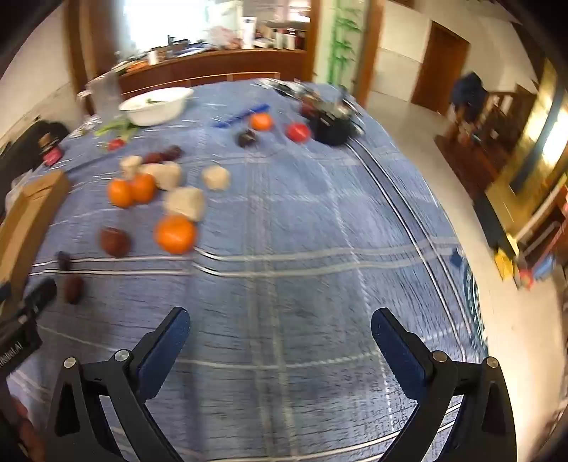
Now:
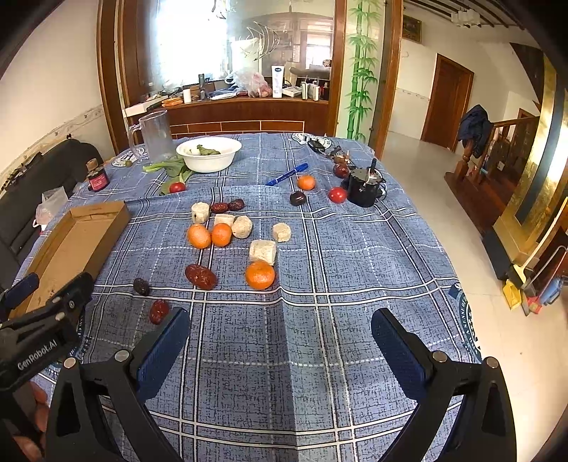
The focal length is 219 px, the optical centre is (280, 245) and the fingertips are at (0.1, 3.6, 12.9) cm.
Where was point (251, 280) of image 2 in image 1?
[161, 240]
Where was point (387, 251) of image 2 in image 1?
[362, 199]
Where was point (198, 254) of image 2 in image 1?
[122, 215]
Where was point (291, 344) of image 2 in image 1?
[205, 335]
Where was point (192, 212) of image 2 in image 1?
[122, 168]
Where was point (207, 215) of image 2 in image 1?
[135, 168]
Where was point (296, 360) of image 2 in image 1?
[210, 359]
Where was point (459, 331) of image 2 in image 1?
[464, 319]
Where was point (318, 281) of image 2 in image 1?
[257, 240]
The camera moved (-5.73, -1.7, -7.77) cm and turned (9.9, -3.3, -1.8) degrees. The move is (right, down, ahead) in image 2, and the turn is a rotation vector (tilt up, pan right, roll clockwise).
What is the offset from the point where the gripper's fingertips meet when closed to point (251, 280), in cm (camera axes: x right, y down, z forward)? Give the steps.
Same point in image 1: (161, 240)
Lens distortion: too large to triangulate
Depth: about 24.7 cm
Right of the camera = (x - centre x) * depth / focal length = (251 - 280) * 24.7 / 219 = -3.3 cm
Down from the camera = (y - centre y) * depth / focal length = (280 - 245) * 24.7 / 219 = 3.9 cm
From the fingertips = (right, down, depth) - fingertips = (-3.3, 3.9, 24.7) - (0.1, 3.6, 12.9) = (-3.4, 0.3, 11.8) cm
Between the fingers? no
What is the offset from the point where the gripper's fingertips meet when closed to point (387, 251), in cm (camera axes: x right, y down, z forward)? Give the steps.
Same point in image 1: (362, 199)
Lens distortion: too large to triangulate
Depth: about 29.1 cm
Right of the camera: about 15.6 cm
Down from the camera: about 1.0 cm
From the fingertips = (right, down, depth) - fingertips = (15.6, 1.0, 29.1) - (0.1, 3.6, 12.9) = (15.5, -2.6, 16.2) cm
Between the fingers? no
